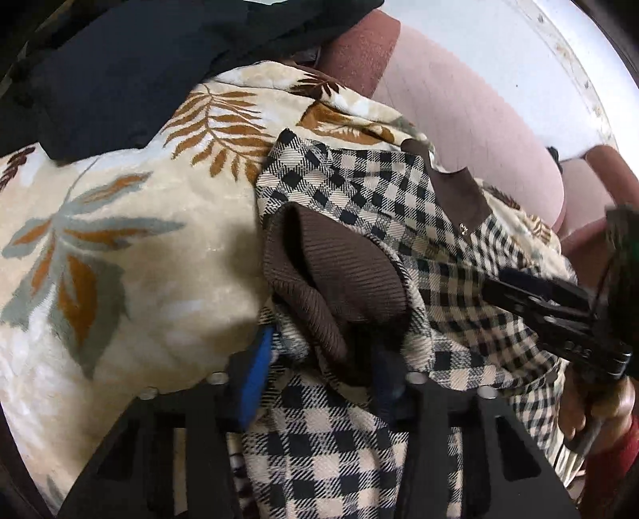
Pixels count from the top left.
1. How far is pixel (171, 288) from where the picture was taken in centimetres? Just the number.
11.8
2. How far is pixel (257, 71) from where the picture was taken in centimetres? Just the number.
22.2
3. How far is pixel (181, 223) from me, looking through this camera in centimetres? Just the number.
13.7
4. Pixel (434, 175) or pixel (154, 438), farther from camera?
pixel (434, 175)
